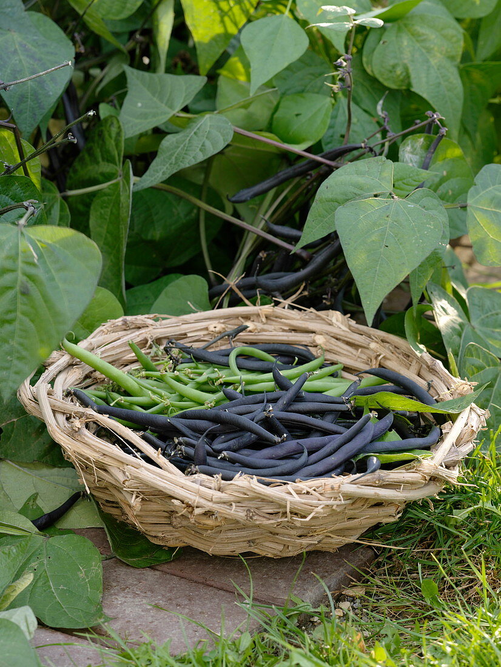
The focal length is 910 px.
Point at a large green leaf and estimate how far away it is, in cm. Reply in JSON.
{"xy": [113, 231], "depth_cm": 93.0}
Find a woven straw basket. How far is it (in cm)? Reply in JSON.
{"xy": [245, 496], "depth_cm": 63.5}
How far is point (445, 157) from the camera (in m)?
0.883
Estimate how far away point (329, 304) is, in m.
0.946
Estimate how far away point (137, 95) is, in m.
0.946
